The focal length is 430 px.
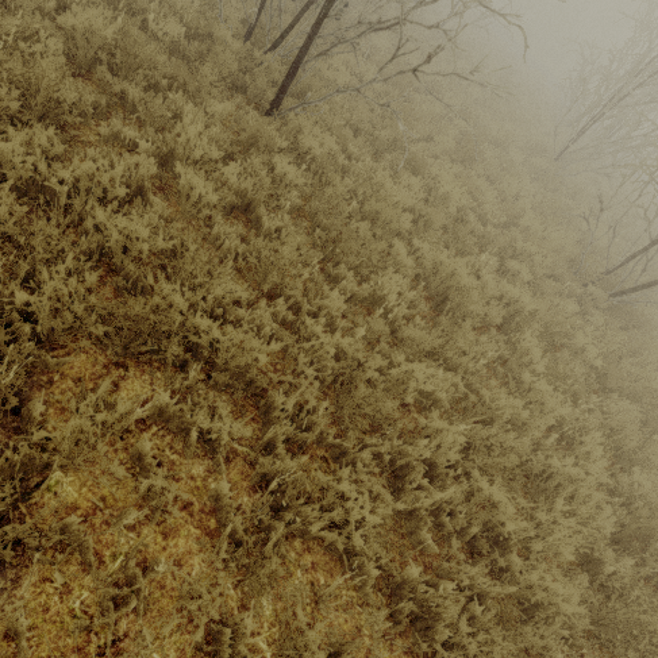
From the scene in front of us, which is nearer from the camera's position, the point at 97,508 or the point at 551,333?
the point at 97,508

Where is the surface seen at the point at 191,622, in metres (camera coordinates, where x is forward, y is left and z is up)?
(2.70, 0.84, -1.75)

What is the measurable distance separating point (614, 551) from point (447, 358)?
2673 millimetres

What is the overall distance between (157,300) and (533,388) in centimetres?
455

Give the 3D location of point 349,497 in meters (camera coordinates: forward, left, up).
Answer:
(3.48, -0.14, -1.28)

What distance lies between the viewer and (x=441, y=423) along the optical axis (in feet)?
13.6

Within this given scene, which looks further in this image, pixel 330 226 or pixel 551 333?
pixel 551 333

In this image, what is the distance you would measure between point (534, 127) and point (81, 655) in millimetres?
18436

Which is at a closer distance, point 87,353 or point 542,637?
point 87,353

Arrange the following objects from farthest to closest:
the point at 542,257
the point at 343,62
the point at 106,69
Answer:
1. the point at 343,62
2. the point at 542,257
3. the point at 106,69

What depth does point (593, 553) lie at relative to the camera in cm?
483

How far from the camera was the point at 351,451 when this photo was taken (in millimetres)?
3730

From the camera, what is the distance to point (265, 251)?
4130mm

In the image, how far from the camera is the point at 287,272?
14.5 feet

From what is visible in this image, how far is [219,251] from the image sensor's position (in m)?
4.26

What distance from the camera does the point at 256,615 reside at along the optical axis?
8.75 feet

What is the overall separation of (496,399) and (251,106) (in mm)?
5190

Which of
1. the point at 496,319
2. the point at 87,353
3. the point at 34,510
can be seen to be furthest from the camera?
the point at 496,319

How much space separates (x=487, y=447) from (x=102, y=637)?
347 cm

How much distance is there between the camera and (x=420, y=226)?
6.71 meters

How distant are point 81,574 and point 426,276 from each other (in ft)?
16.9

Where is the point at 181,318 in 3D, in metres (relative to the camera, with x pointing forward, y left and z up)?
(3.25, 1.14, 0.09)

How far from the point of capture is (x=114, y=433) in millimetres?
2902
